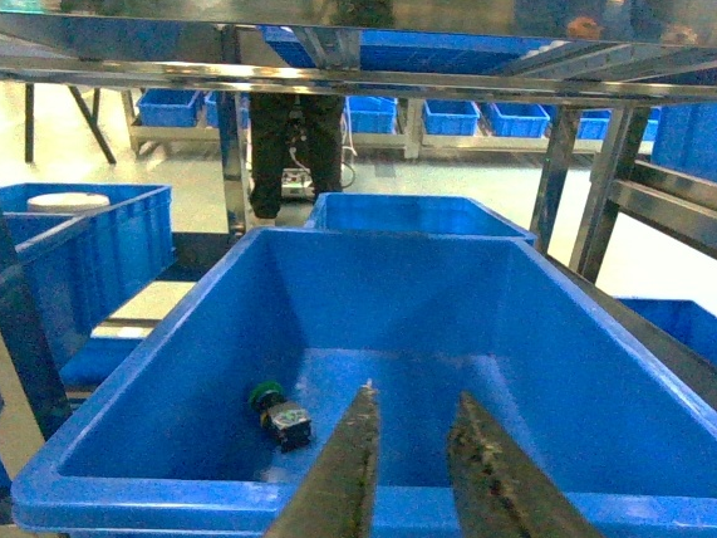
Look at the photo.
**Which of the surface at [628, 159] or the green button located at [265, 396] is the shorter distance from the camera?
1. the surface at [628, 159] 2. the green button located at [265, 396]**
2.

**Are the camera and the surface at [220, 282] separated by more than 0.8 metres?
1. Yes 2. No**
2.

**Estimate the distance that separates the surface at [251, 417] and the green button located at [265, 396].
1. 0.027 metres 2. 0.013 metres**
1.

**Determine the distance from the surface at [25, 341] to the surface at [628, 159].
1. 1.630 metres 2. 0.993 metres**
2.

**How far is the surface at [25, 341] from where the picture was taken?
1. 0.335 metres 2. 0.641 metres 3. 0.175 metres**
1.

**For the surface at [644, 189] and the surface at [553, 494], which is farther from the camera?
1. the surface at [553, 494] 2. the surface at [644, 189]**
2.

